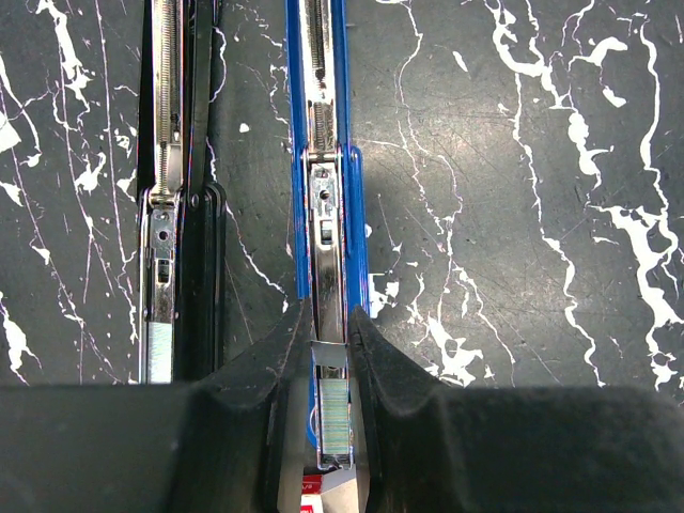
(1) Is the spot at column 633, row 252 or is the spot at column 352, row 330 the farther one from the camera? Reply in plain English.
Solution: The spot at column 633, row 252, by depth.
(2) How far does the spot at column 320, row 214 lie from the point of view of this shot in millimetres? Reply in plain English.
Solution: Maybe 172 millimetres.
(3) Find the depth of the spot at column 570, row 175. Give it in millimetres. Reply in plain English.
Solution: Estimated at 190 millimetres.
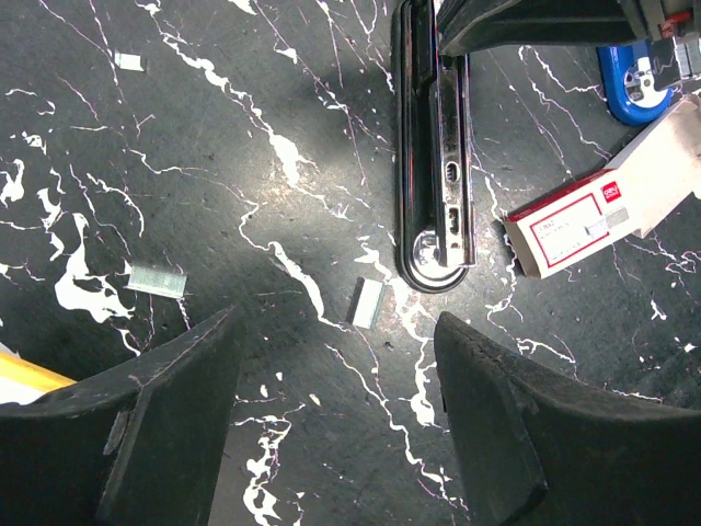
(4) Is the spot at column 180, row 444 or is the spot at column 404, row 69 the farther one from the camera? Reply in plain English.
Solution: The spot at column 404, row 69, by depth.
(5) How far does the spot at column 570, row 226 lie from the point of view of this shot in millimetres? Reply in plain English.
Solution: Maybe 236 millimetres.
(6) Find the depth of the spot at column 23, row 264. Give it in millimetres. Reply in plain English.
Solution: Estimated at 215 millimetres.
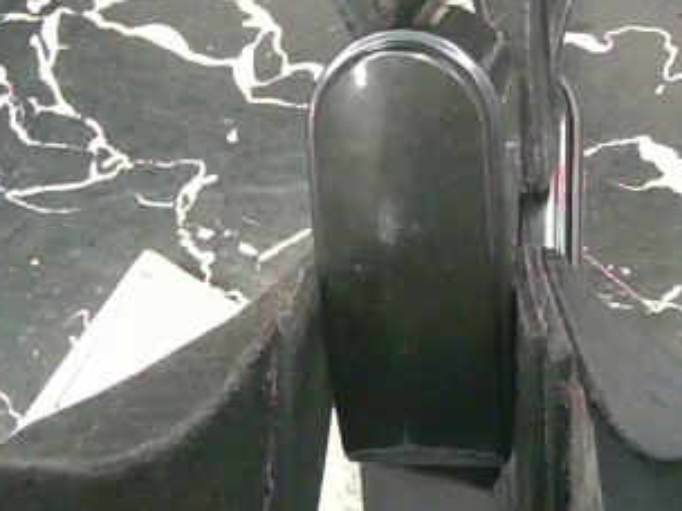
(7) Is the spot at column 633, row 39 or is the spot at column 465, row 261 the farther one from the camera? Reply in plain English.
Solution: The spot at column 633, row 39, by depth.
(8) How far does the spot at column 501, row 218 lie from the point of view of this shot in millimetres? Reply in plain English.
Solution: Maybe 122 millimetres.
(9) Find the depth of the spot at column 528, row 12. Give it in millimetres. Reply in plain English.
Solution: Estimated at 143 millimetres.
